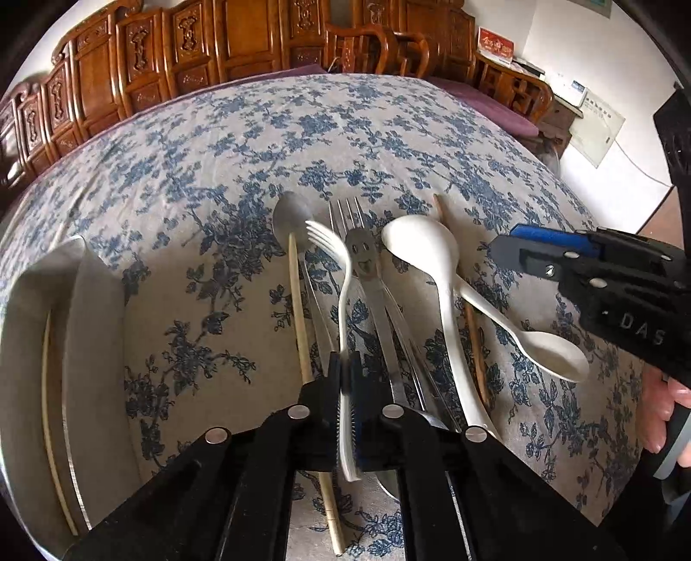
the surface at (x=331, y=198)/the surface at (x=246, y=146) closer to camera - The surface at (x=331, y=198).
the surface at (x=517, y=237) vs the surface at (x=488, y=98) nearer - The surface at (x=517, y=237).
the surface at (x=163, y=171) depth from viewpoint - 0.221 m.
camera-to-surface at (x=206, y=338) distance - 0.138 m.
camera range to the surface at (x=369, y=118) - 0.299 m.
